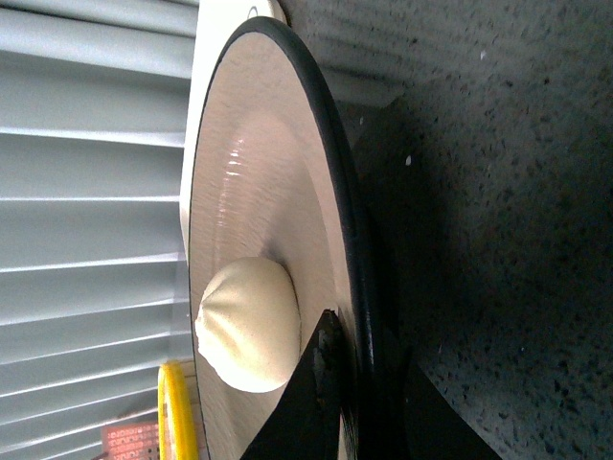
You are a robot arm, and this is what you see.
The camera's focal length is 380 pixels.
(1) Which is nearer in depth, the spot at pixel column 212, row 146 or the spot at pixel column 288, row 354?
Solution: the spot at pixel column 288, row 354
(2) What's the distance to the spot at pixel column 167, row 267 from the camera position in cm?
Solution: around 81.1 centimetres
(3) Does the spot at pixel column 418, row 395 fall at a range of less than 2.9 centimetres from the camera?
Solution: no
